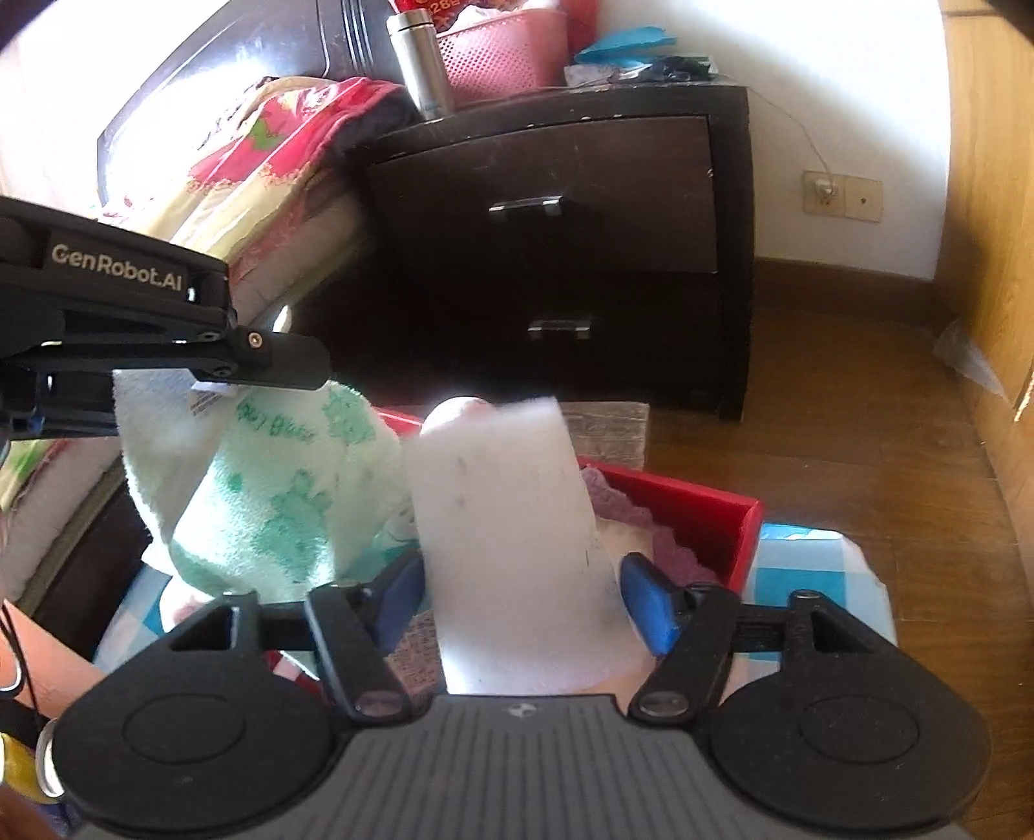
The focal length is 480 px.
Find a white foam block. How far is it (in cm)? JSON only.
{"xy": [525, 599], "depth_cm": 12.1}
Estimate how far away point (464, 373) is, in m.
0.80
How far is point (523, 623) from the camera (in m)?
0.12
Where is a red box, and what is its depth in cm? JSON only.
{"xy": [716, 523], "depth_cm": 21.1}
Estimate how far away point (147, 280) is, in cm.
7.0
